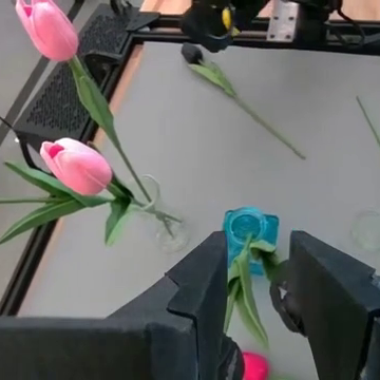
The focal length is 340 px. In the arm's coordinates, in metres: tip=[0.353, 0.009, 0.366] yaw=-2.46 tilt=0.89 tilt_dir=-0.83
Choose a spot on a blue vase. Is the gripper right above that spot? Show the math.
Blue vase: at (251, 226)
Going straight down, the gripper lands at: (260, 358)
Error right in the image ≈ -0.004 m
Error up in the image ≈ 0.124 m
Image right, in the arm's axes = (cos(yaw), sin(yaw)) = (cos(-2.46), sin(-2.46)) = (-0.777, -0.630)
Image up, in the arm's axes = (-sin(yaw), cos(yaw)) = (0.630, -0.777)
Move = error right * image right + error up * image up = -0.004 * (-0.777, -0.630) + 0.124 * (0.630, -0.777) = (0.081, -0.094) m
New position = tip + move = (0.353, 0.009) + (0.081, -0.094) = (0.434, -0.085) m
Distance to move = sqrt(0.081^2 + (-0.094)^2) = 0.124 m
Lined up (within 0.02 m)? 0.124 >= 0.02, so no
